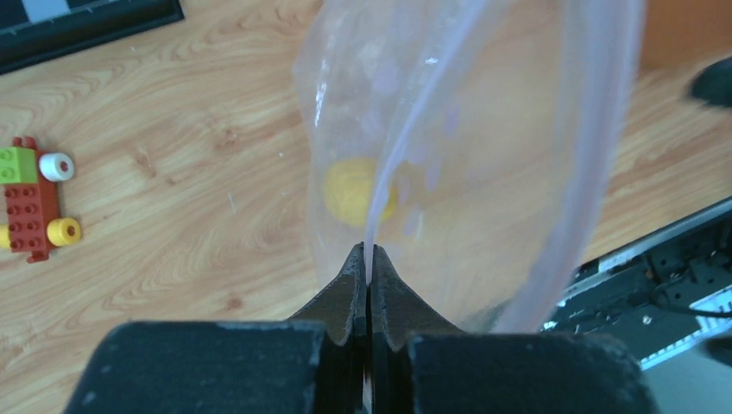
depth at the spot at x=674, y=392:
16.1in
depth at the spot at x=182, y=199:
15.0in
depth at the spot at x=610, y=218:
15.7in
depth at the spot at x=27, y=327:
14.9in
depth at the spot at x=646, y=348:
15.8in
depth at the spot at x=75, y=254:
14.9in
